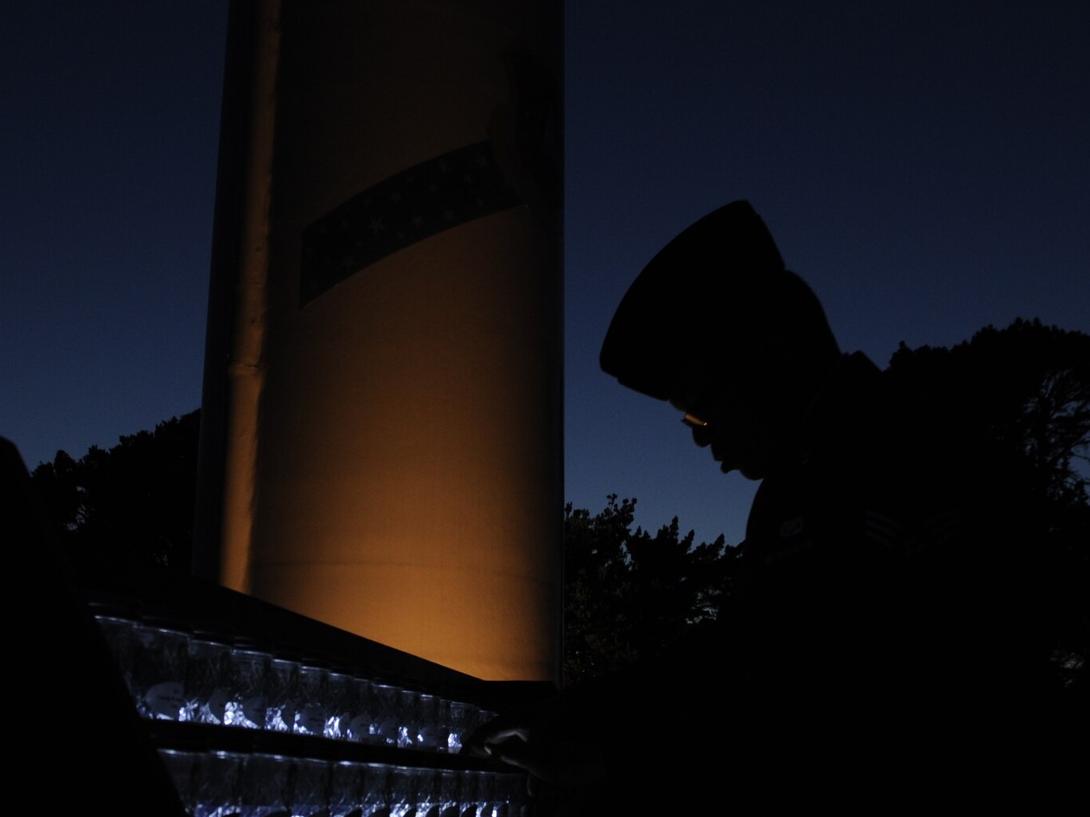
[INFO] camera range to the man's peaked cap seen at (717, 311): 1.95 metres
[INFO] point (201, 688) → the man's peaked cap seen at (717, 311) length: 0.85 metres
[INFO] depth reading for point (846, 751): 1.65 metres
